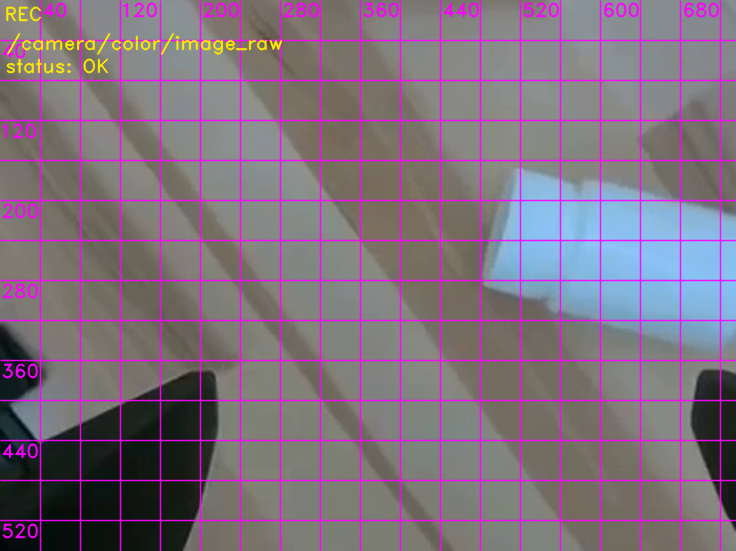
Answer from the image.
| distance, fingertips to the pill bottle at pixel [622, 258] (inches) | 3.6 |
